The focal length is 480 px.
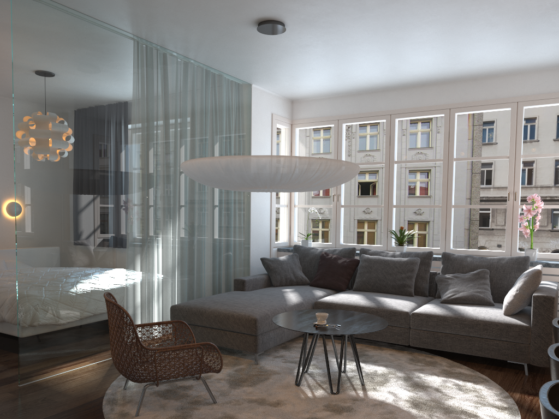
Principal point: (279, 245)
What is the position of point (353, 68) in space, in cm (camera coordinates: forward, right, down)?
(505, 77, -186)

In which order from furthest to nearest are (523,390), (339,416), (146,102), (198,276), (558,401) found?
(198,276) > (146,102) > (523,390) > (339,416) > (558,401)

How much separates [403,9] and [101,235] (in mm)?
2952

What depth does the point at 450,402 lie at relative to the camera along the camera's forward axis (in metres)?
3.20

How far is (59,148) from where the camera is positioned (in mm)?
3628

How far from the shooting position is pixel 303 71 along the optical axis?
5.17 m

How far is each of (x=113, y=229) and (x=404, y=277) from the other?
9.43 feet

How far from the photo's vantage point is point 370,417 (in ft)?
9.73

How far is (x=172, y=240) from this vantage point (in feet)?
15.4

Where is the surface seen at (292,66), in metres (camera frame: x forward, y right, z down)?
(5.01, 0.14, -1.86)

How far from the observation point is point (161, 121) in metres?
4.50

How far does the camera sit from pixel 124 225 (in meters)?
4.18

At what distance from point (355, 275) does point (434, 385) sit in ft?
7.02

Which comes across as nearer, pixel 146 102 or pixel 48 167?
pixel 48 167

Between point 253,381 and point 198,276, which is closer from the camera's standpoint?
point 253,381

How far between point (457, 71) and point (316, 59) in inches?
61.0

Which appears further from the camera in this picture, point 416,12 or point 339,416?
point 416,12

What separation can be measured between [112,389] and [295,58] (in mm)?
3430

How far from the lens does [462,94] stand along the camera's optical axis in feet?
17.7

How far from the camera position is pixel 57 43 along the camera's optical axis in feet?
11.7

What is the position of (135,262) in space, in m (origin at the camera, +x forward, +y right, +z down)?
(4.31, -1.29, 0.15)

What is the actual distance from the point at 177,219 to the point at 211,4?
6.55 ft

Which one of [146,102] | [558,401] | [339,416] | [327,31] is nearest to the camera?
[558,401]
